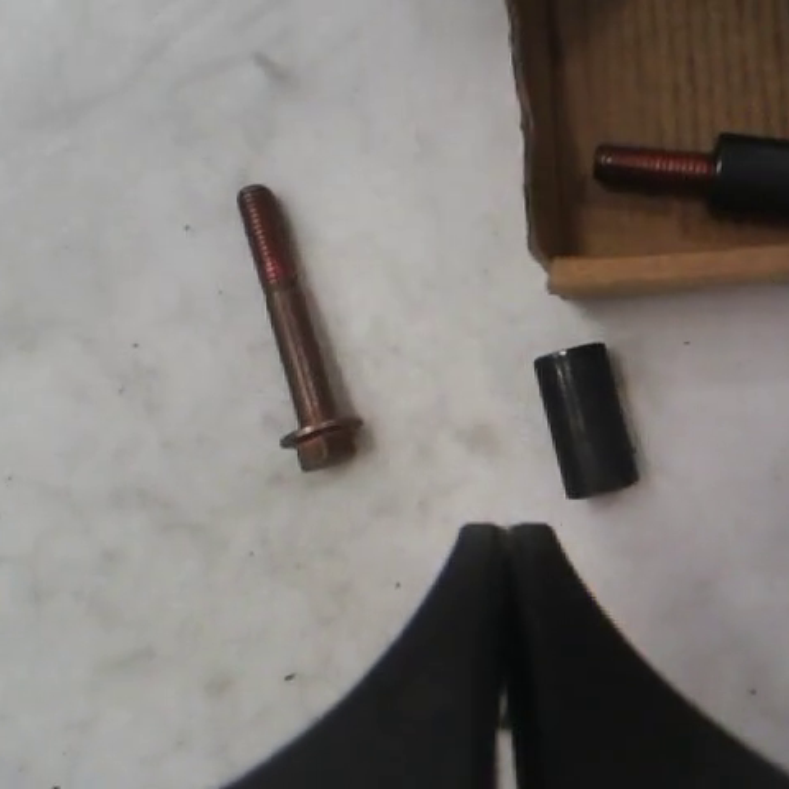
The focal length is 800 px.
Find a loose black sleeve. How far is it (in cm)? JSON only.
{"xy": [585, 421], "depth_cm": 18.3}
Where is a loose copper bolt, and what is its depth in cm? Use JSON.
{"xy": [293, 329], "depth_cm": 19.8}
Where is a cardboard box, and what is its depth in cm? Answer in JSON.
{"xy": [771, 262], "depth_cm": 15.4}
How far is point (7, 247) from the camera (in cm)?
22.2
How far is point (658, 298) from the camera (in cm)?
19.6
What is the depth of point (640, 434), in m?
0.195
